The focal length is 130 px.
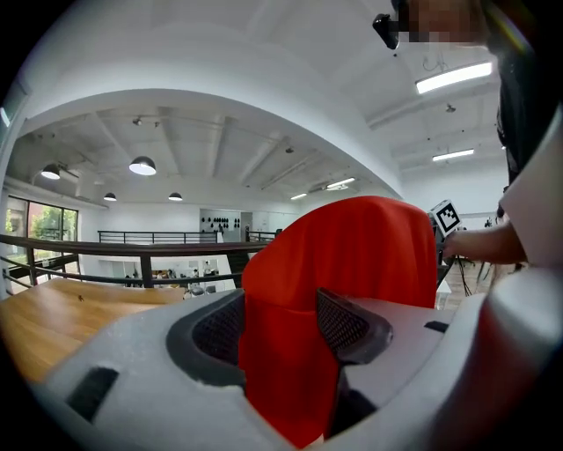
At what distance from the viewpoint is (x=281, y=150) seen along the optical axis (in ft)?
13.271

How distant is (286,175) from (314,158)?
1.565m

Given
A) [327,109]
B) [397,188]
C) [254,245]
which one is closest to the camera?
[254,245]

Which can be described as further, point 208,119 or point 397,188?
point 397,188

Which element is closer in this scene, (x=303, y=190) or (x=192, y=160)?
(x=192, y=160)

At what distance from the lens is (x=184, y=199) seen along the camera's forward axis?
5.309 meters

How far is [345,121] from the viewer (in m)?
1.858

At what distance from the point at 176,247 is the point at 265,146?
4.192m

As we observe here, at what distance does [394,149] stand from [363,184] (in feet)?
7.097

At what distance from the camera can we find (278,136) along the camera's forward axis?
3.425 m

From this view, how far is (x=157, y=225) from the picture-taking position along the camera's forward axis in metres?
4.801

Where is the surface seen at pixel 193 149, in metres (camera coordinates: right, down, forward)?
(-3.031, -2.591, 3.674)

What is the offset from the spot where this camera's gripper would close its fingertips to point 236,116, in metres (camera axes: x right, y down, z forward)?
(-0.462, -1.136, 0.958)

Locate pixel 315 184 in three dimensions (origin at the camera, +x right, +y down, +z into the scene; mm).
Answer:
(1694, -2036, 6404)

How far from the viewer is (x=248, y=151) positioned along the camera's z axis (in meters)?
4.172

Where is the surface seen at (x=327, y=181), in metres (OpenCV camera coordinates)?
(2.174, -2.079, 5.909)

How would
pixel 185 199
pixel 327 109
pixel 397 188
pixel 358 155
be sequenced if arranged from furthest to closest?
pixel 185 199 → pixel 397 188 → pixel 358 155 → pixel 327 109

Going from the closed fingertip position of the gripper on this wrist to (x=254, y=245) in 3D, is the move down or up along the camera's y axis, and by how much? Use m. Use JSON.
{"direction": "down", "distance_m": 0.112}

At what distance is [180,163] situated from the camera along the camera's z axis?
435.0 centimetres

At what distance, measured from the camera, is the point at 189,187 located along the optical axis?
5.408 m

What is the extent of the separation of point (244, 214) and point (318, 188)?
14.230 feet

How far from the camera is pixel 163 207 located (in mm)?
4938

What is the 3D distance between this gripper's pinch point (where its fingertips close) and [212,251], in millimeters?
889

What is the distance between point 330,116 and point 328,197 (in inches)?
200.91

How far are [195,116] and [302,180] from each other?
4.933 meters

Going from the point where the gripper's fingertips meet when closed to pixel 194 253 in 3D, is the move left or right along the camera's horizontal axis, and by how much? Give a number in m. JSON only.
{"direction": "left", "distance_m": 0.588}

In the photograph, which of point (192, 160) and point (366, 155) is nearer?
point (366, 155)
